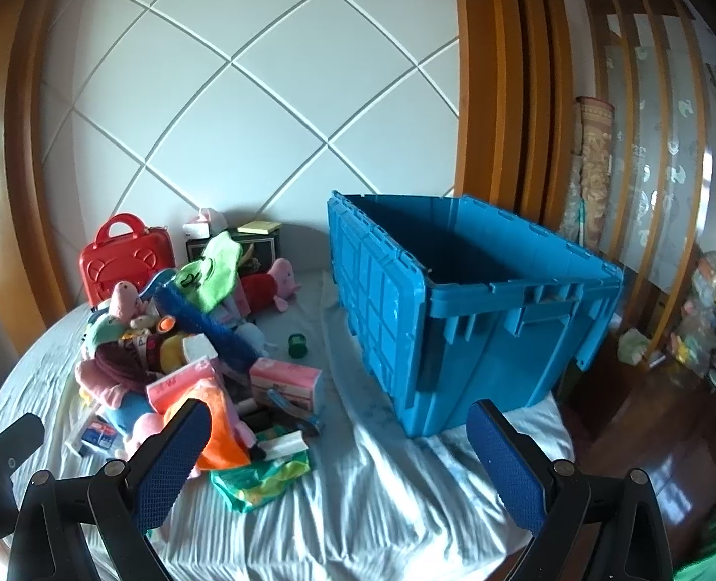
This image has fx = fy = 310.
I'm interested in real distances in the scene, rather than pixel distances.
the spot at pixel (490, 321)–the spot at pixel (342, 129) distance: 787 mm.
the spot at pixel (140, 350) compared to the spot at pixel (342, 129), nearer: The spot at pixel (140, 350).
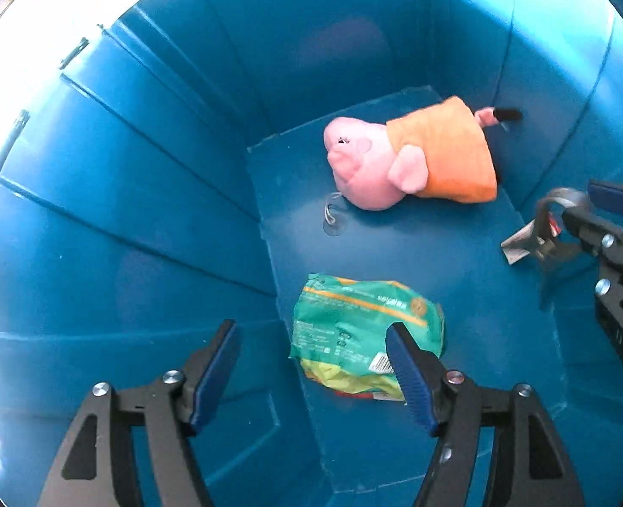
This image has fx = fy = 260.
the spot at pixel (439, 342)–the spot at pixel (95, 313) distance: 239 mm.
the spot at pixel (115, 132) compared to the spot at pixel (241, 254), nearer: The spot at pixel (115, 132).
